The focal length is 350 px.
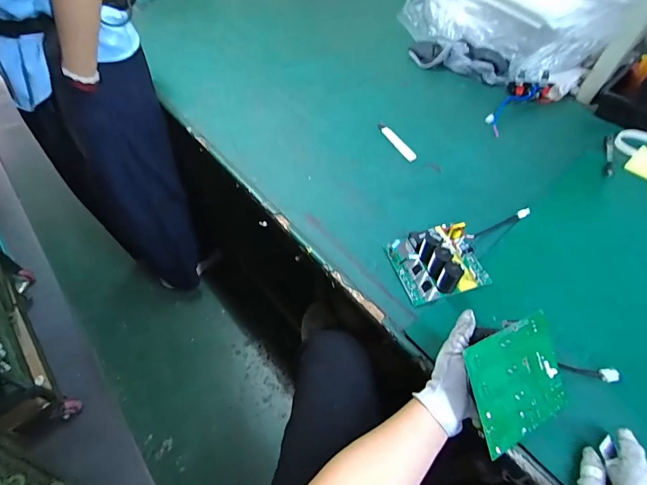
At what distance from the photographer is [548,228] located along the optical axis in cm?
90.0

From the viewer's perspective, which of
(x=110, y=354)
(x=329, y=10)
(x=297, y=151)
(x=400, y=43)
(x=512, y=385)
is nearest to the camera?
(x=512, y=385)

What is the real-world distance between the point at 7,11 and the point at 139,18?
634 mm

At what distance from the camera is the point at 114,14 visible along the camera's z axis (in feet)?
2.30

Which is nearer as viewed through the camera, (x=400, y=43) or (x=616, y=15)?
(x=616, y=15)

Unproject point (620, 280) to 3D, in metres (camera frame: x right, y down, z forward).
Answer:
(0.681, 0.087, 0.804)

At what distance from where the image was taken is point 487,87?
92.4 centimetres

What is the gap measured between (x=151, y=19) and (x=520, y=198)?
1.25m

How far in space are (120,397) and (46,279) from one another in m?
0.65

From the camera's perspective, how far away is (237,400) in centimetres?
115.2

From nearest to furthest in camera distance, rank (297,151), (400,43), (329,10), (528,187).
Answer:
(297,151) → (528,187) → (400,43) → (329,10)

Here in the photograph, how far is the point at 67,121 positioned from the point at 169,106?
0.24m

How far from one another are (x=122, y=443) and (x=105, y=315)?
450 mm

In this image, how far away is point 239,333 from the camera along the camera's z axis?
1263 mm

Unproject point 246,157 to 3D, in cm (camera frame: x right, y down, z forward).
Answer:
(-16.6, -18.4, 75.5)

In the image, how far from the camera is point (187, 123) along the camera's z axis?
0.82 metres

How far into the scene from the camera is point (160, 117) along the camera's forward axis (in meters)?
0.88

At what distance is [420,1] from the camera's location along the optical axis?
1.12 meters

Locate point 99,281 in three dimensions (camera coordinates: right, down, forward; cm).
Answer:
(-87.1, 15.4, 136.8)

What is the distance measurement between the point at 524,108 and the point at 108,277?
1505 mm

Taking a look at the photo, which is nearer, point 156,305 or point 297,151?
point 297,151

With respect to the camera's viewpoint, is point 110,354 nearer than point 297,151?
No

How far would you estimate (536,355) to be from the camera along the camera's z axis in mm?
419
